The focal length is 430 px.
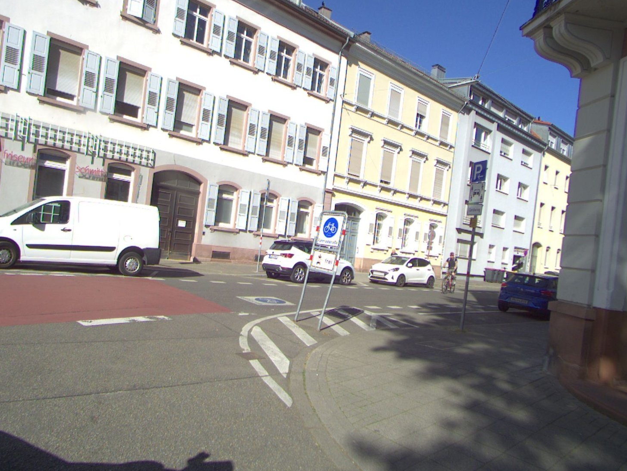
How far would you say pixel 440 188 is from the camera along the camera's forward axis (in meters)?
30.4

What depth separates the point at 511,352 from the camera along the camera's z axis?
7.15 m

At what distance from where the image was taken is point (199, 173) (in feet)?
59.3

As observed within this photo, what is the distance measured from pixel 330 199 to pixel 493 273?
17525mm

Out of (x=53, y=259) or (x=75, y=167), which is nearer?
(x=53, y=259)

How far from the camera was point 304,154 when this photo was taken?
22.0 m

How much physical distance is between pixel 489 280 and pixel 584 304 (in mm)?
30873

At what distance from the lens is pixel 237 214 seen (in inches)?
767

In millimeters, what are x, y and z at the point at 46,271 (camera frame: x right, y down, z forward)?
(-6749, 870, 10217)

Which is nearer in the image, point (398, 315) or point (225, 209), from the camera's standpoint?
point (398, 315)

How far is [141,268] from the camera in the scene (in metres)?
11.3

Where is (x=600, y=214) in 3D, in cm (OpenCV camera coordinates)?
(337, -23, 533)

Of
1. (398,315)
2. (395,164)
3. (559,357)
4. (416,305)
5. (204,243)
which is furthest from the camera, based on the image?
(395,164)

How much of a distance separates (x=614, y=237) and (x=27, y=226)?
36.4ft

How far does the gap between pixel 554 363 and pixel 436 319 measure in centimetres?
581

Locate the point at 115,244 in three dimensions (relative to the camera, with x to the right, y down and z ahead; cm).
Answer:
(-523, 22, 1084)

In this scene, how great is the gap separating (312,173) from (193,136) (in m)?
6.82

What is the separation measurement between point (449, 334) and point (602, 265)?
371 centimetres

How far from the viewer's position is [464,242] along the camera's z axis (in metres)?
33.1

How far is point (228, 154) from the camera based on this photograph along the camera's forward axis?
19.0m

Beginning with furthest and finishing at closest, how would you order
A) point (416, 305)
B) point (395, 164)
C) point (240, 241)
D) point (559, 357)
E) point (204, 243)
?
1. point (395, 164)
2. point (240, 241)
3. point (204, 243)
4. point (416, 305)
5. point (559, 357)

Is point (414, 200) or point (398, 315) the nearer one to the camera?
point (398, 315)

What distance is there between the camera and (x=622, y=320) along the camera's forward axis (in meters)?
5.10
